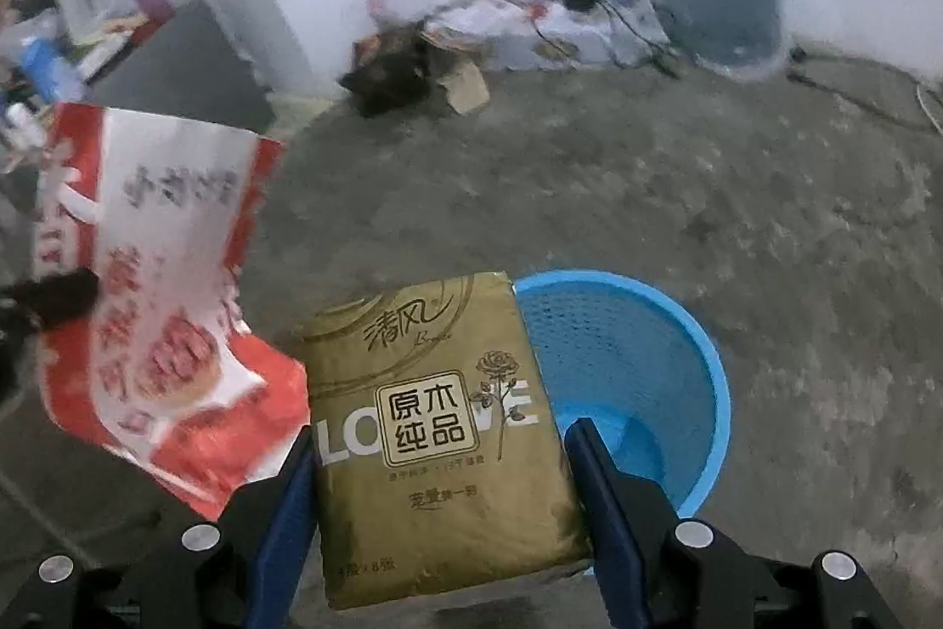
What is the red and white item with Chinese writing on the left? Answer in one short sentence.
It looks like a torn or crumpled food wrapper.
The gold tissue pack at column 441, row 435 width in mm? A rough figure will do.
49 mm
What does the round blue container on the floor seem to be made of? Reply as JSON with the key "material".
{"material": "plastic"}
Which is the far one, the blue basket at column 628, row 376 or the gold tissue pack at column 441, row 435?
The blue basket
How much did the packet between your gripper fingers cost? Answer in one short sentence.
I can't tell its price from this photo.
